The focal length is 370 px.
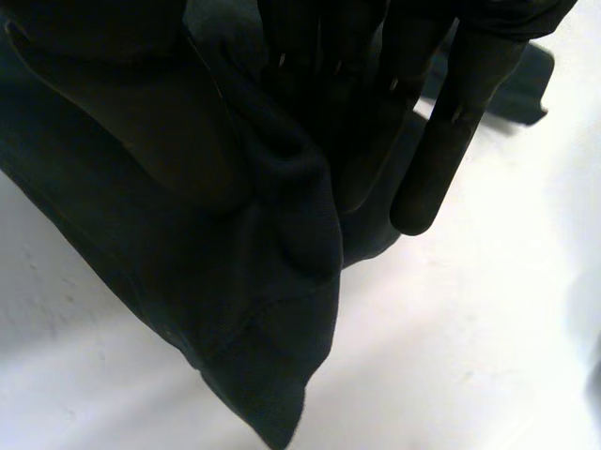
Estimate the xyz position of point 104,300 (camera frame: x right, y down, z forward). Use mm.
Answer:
(-73, 30, 139)

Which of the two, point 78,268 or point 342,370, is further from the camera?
point 342,370

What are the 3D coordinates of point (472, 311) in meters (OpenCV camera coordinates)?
(0.114, 0.058, 0.239)

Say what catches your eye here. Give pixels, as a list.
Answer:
- shirt (236, 308)

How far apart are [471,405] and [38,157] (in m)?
0.264

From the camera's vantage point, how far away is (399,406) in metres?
0.209

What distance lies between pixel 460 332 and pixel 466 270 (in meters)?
0.040

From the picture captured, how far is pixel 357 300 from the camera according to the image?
0.203 m

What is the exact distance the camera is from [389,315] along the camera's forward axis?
21.1cm

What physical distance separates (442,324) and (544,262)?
0.115 meters

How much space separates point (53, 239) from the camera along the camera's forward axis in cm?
13.4

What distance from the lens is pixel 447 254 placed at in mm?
235

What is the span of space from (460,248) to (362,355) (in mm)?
99

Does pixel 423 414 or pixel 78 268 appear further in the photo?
pixel 423 414

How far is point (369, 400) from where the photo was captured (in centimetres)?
20.1

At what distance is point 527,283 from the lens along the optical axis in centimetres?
26.6

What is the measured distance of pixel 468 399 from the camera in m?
0.231
